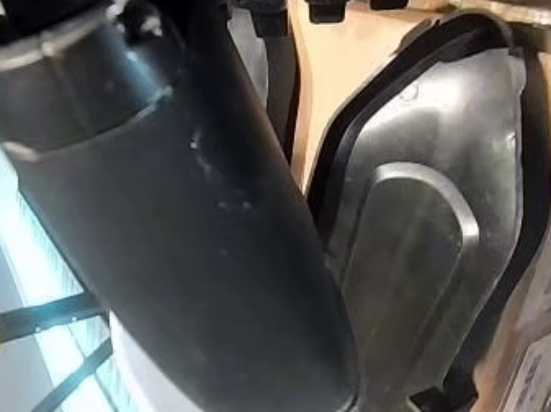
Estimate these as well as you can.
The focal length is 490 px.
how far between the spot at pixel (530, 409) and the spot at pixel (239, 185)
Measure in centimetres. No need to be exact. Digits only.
36
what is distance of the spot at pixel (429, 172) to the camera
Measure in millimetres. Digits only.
245
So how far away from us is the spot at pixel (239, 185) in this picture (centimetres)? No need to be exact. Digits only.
7
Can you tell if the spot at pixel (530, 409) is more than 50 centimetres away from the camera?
no
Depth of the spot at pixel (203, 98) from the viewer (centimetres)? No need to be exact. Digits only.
6
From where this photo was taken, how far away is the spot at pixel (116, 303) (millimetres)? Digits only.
78
